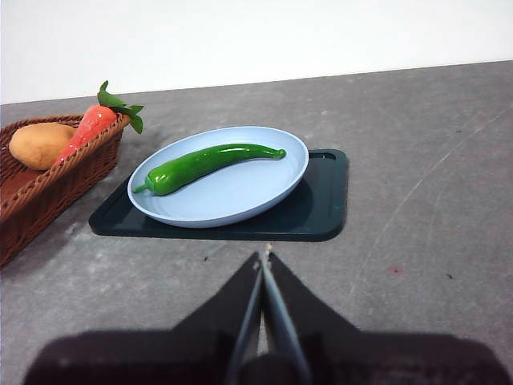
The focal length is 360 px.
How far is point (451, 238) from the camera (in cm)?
29.5
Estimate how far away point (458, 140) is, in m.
0.42
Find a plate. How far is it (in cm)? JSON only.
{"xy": [237, 192], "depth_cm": 39.4}
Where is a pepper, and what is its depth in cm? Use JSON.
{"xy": [177, 172], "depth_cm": 40.4}
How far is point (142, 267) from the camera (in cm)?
32.2
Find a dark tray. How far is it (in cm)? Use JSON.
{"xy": [310, 214], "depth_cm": 34.4}
